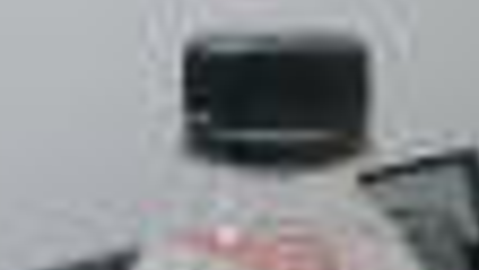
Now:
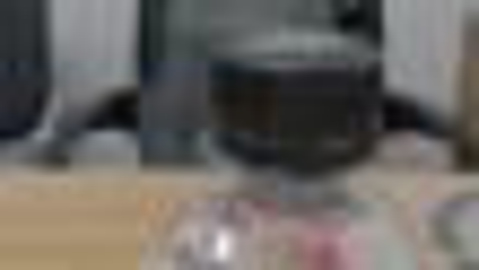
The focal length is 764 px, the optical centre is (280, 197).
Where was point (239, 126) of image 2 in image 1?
moved
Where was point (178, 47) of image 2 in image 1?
out of view
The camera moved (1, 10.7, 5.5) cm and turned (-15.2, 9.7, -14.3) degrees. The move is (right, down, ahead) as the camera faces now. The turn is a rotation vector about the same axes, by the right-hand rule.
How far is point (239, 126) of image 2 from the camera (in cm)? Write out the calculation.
In image 1: it moved, so can't triangulate
Depth by eye ≈ 12.6 cm
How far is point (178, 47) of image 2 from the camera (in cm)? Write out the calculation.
In image 1: out of view, so can't triangulate
Depth by eye ≈ 113.9 cm
